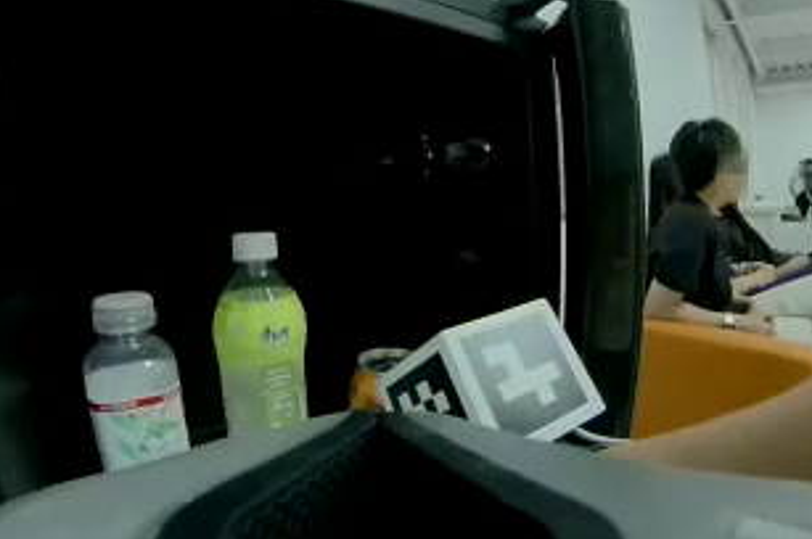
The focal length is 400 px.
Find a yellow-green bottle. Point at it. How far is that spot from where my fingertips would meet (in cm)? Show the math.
Where the fingertips would meet: pixel (406, 403), depth ≈ 11.0 cm
Yellow-green bottle: pixel (260, 318), depth ≈ 24.9 cm
Forward = object depth − fingertip depth = 24.9 − 11.0 = 13.9 cm
Right of the fingertips ≈ -8.5 cm
Down from the fingertips ≈ 1.0 cm
Straight-line distance = √(forward² + right² + down²) = √(13.9² + (-8.5)² + 1.0²) = 16.3 cm
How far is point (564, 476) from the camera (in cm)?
6.8
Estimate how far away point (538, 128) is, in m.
0.270
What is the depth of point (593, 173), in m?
0.243
